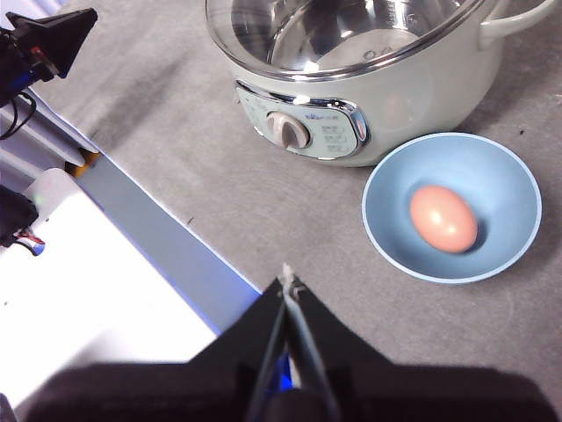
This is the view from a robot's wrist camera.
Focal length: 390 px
**Question:** In camera-relative terms, what left/right, up/down and forward/back movement carries the plate at x=386, y=198 to the position of the brown egg at x=444, y=218?
(a) 3.6 cm to the right; 1.6 cm down; 3.1 cm back
(b) 3.6 cm to the left; 1.6 cm down; 3.1 cm back
**Answer:** a

**Question:** Toward which side of the frame must the lid be moved to get to the brown egg? Pick left or right.
(a) right
(b) left
**Answer:** a

**Question:** to bring the steamer to the lid, closer to camera or farther from camera?
(a) closer
(b) farther
**Answer:** b

**Question:** In the robot's view, is the brown egg wider than 10 cm?
(a) No
(b) Yes
**Answer:** a

**Question:** For moving the plate at x=386, y=198 to the steamer, state the direction in the image: up or down.
(a) down
(b) up
**Answer:** b

**Question:** with the plate at x=386, y=198 as reference, is the lid up or down in the image
(a) down
(b) up
**Answer:** b

**Question:** If we moved the steamer instead of the camera, which way sideways would it need to go to be horizontally centred in the photo?
(a) left
(b) right
**Answer:** a

